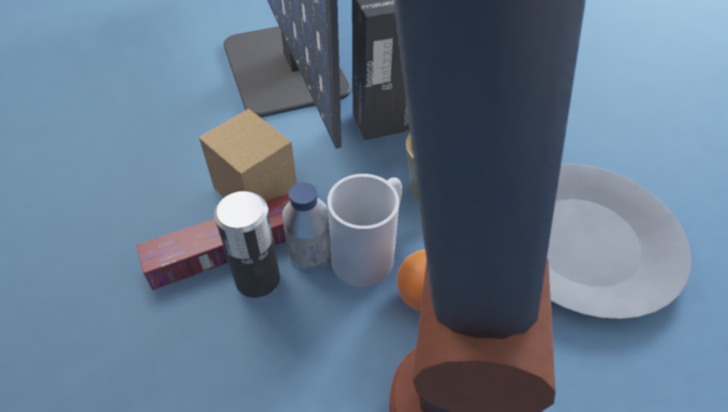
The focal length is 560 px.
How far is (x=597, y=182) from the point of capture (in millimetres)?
752

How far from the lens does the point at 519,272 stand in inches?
12.38

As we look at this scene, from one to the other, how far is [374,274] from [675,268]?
0.357 metres

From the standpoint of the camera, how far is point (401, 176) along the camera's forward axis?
77.4cm

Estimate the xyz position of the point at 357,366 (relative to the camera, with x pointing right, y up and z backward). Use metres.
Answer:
(-0.007, -0.171, -0.597)

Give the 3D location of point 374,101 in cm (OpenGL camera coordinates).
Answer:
(1.5, 14.3, -76.7)

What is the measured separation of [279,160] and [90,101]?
0.385m

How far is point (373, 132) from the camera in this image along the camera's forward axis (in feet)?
2.661

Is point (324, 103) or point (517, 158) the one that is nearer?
point (517, 158)

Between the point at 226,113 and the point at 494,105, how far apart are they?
2.264 ft

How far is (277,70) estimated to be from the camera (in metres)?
0.906

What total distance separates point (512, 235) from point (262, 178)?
443 mm

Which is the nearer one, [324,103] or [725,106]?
[324,103]

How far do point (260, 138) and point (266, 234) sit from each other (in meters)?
0.156

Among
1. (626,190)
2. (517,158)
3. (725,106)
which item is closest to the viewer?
(517,158)

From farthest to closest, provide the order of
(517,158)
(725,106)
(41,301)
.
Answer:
(725,106) → (41,301) → (517,158)

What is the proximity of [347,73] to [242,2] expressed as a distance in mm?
294

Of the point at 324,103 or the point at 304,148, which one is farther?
the point at 304,148

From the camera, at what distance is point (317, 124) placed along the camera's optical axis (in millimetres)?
840

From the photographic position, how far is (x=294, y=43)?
766 mm

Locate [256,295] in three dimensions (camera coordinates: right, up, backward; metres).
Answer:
(-0.123, -0.103, -0.639)

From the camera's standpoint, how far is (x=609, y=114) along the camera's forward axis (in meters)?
0.861

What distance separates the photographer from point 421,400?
0.522 meters
